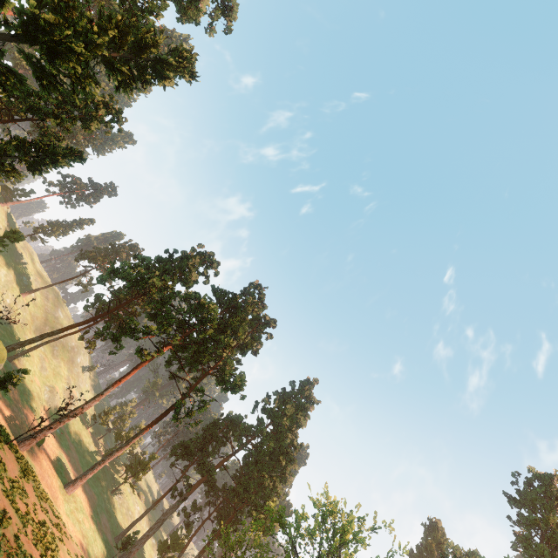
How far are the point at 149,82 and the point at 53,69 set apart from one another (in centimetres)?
1090

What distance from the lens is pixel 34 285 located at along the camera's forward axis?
6303 cm

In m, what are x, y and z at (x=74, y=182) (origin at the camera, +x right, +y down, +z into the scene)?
(-48.27, -22.75, 65.88)

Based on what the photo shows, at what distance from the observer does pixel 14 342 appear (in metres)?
44.3

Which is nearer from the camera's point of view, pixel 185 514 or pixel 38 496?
pixel 38 496

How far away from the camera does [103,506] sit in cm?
4325

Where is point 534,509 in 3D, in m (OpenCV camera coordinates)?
(43.22, 38.95, 47.12)

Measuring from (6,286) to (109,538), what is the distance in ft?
146

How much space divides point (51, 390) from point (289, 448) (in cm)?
4313

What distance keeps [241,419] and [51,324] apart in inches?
1865

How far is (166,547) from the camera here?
1785 inches

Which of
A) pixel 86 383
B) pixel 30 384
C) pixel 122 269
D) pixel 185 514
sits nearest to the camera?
pixel 122 269

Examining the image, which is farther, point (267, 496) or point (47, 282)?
point (47, 282)

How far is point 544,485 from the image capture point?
50.7 meters

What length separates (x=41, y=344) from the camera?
1658 inches

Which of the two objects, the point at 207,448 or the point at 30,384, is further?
the point at 207,448

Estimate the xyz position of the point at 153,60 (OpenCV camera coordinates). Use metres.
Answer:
(-15.22, -26.57, 33.94)

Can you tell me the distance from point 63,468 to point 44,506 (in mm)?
15480

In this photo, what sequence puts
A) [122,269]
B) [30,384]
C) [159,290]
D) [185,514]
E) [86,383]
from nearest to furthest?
[122,269], [159,290], [30,384], [185,514], [86,383]

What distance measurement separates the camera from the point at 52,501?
2734 cm

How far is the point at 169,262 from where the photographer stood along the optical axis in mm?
42156

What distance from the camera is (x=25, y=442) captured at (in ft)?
90.3

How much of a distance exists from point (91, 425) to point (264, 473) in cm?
4255
